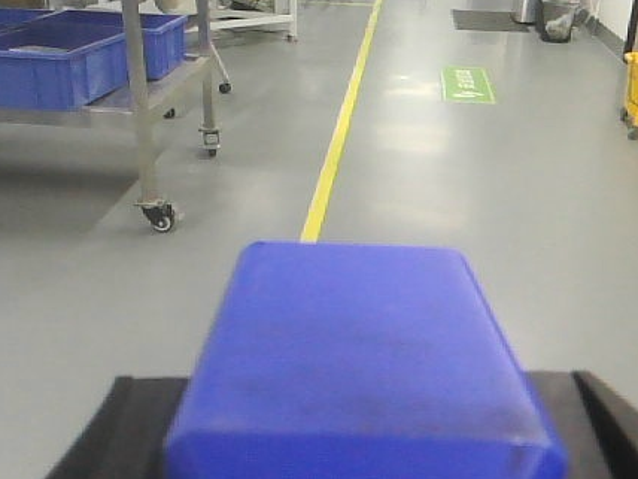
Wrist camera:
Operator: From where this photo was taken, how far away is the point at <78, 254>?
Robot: Relative to the camera, the point at <78, 254> sits at a depth of 215.6 cm.
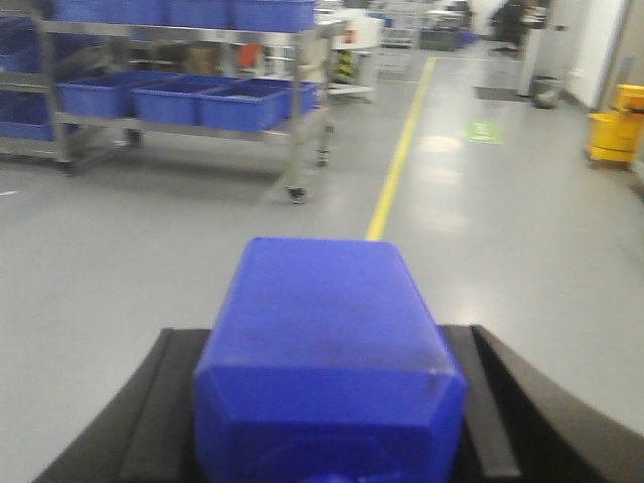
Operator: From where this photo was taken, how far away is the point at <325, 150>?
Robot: Relative to the camera, the point at <325, 150> sits at a depth of 323.2 cm.
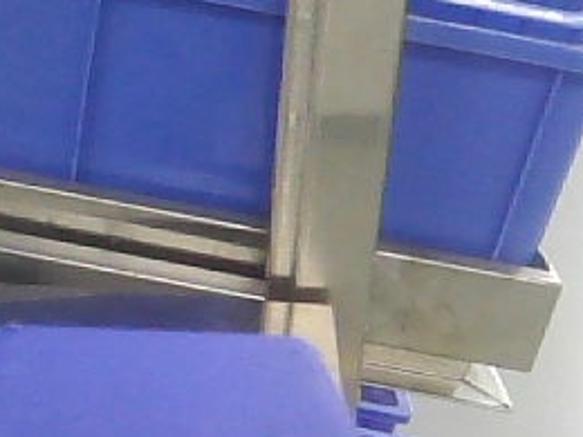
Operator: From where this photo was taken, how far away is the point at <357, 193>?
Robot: Relative to the camera, the point at <357, 193> sits at a depth of 67.9 cm.
